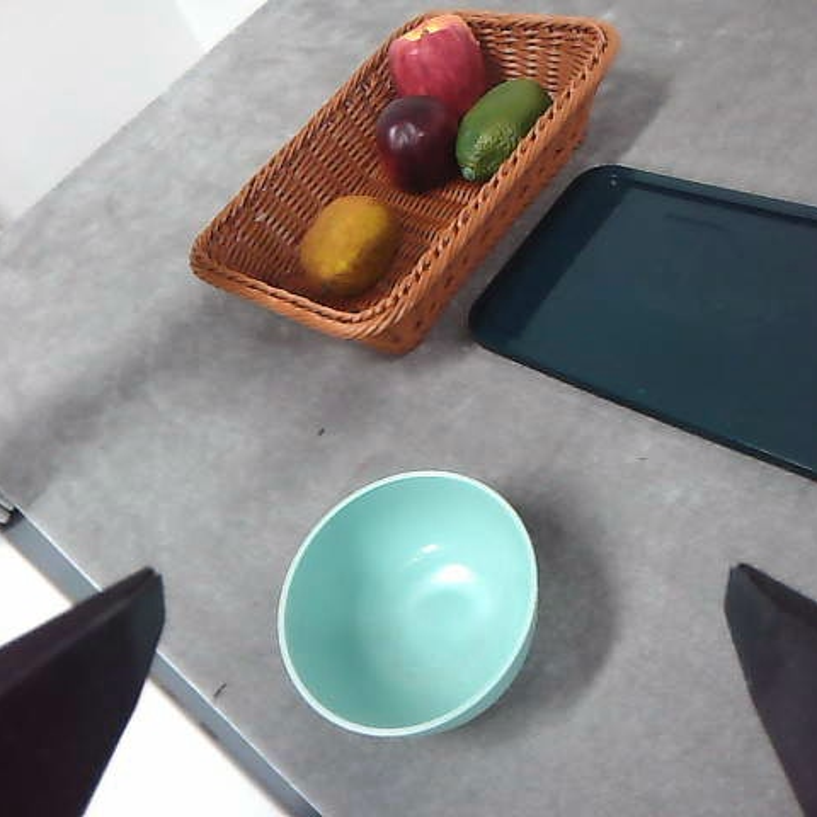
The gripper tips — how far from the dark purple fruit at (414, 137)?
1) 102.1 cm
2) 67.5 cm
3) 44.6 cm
3
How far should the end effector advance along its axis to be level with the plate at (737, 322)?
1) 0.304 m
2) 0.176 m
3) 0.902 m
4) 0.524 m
1
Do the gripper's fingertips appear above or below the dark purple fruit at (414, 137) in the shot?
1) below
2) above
1
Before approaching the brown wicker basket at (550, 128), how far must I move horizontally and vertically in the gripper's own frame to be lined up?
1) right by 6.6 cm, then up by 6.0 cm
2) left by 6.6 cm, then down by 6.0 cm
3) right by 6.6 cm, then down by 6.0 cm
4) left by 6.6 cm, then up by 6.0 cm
1
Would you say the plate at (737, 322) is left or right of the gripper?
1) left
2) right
2
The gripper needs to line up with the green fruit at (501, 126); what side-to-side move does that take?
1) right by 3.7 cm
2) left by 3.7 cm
1
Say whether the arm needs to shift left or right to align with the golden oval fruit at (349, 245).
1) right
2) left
2
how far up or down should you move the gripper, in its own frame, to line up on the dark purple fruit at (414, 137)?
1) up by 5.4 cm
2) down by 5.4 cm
1
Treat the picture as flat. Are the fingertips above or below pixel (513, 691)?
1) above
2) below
1
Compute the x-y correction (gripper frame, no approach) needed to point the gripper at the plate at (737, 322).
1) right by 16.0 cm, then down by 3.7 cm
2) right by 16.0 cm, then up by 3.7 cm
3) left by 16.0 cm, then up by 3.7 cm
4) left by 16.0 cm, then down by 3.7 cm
1
